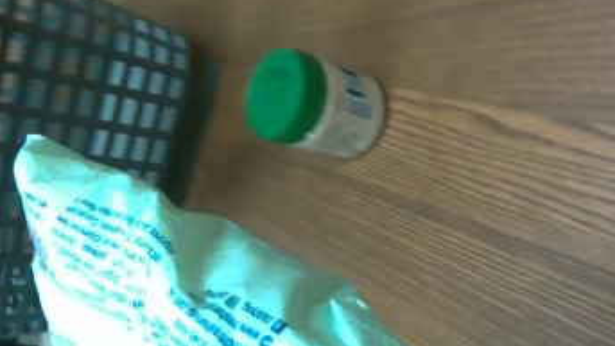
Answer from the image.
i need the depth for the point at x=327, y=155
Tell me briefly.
Around 48.5 centimeters.
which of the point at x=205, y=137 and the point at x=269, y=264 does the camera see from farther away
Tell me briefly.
Farther: the point at x=205, y=137
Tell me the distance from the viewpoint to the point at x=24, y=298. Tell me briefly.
About 57.6 centimeters from the camera.
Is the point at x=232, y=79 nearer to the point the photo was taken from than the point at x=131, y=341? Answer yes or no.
no
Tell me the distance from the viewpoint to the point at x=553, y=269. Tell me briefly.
Somewhere near 32.6 centimeters.
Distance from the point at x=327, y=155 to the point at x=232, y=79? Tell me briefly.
18.4 centimeters
